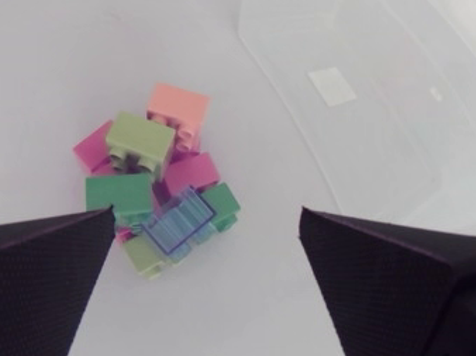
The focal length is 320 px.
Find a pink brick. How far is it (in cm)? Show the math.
Position in the image: (190, 172)
Endpoints: (165, 184), (214, 167)
Span in pixels = sqrt((214 - 165)^2 + (184 - 167)^2) = 52 px
True span ≈ 3.1 cm
Depth = focal length * true span / span in pixels = 320 * 3.1 / 52 = 19.1 cm
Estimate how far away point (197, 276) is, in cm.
18.7
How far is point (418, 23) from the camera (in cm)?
26.5
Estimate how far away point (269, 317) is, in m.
0.180
